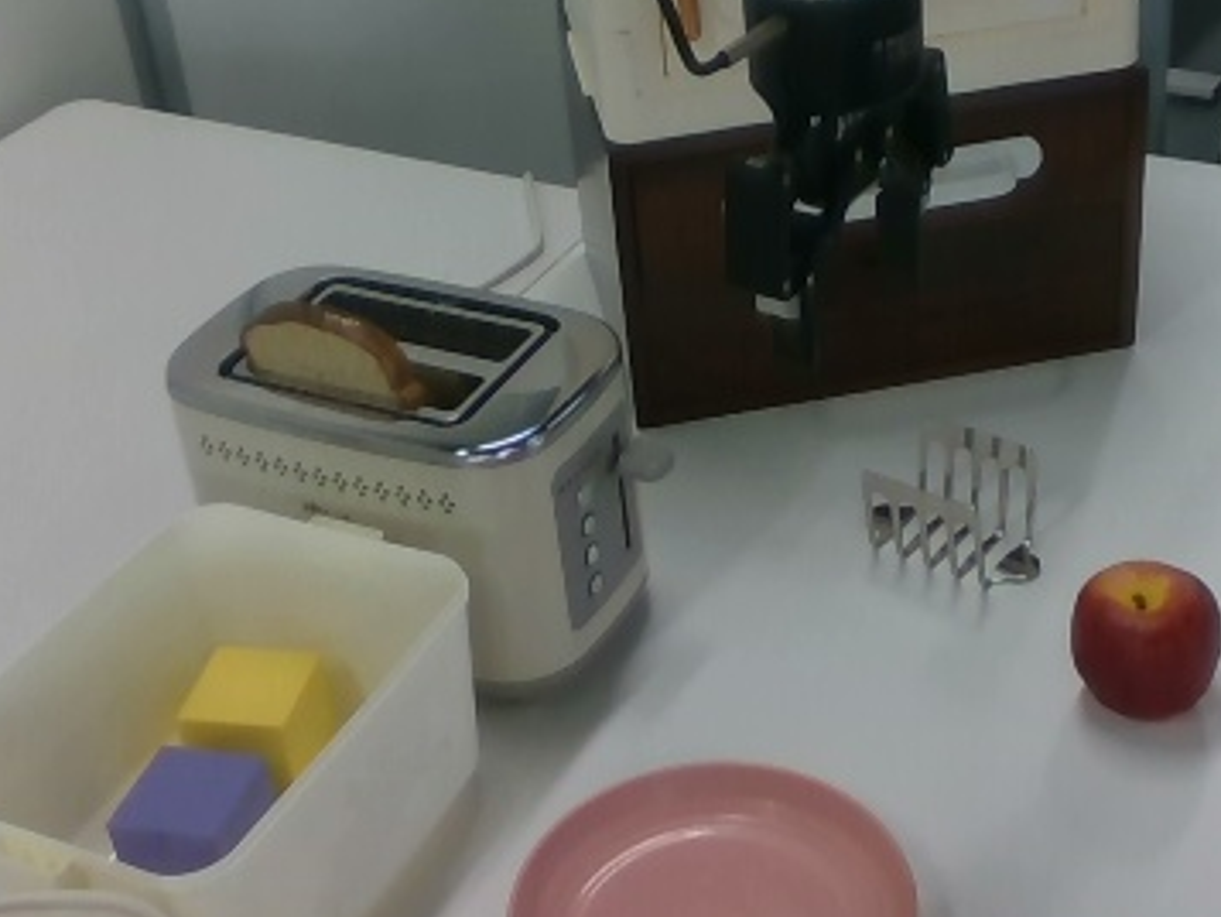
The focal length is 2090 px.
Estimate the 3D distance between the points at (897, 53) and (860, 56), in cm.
1.8
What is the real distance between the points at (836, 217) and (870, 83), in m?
0.06
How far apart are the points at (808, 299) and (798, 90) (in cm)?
9.3
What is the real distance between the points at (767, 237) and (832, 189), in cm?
4.2
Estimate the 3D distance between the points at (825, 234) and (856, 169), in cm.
3.1
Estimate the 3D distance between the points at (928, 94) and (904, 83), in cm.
7.4
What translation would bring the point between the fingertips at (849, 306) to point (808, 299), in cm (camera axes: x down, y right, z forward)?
-0.2, -2.2, -5.4
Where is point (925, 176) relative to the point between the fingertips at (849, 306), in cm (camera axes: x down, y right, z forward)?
-5.9, 3.4, 0.0
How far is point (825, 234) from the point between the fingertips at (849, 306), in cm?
7.4
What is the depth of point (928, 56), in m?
0.93
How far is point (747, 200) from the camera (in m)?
0.86
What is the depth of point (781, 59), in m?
0.86
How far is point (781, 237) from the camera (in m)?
0.86
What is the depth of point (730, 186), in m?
0.86
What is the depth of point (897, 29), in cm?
85.2
